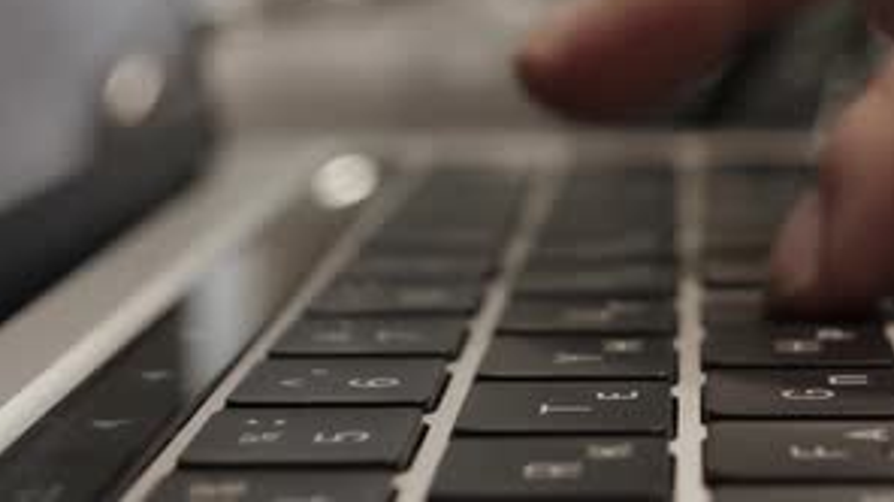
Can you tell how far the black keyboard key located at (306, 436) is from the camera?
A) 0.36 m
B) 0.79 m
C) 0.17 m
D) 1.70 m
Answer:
C) 0.17 m
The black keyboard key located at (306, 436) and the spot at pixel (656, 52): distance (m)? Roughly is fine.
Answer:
0.06 m
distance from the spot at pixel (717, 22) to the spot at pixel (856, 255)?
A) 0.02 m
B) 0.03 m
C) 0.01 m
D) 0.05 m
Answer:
B) 0.03 m
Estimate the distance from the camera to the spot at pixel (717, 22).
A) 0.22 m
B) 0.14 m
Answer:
A) 0.22 m
